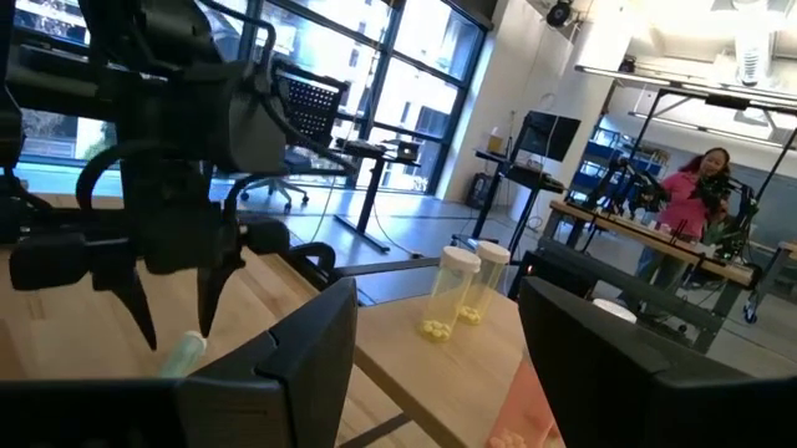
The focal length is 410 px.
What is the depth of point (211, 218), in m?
0.315
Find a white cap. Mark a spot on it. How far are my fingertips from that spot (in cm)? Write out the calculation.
Where the fingertips would meet: at (446, 292), depth ≈ 10.9 cm
White cap: at (457, 259), depth ≈ 26.2 cm
Forward = object depth - fingertip depth = 26.2 - 10.9 = 15.3 cm
Right of the fingertips ≈ 2.2 cm
Down from the fingertips ≈ 0.5 cm
Straight-line distance = sqrt(forward^2 + right^2 + down^2) = sqrt(15.3^2 + 2.2^2 + 0.5^2) = 15.5 cm
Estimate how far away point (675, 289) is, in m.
2.815
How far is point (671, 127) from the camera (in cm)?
442.0
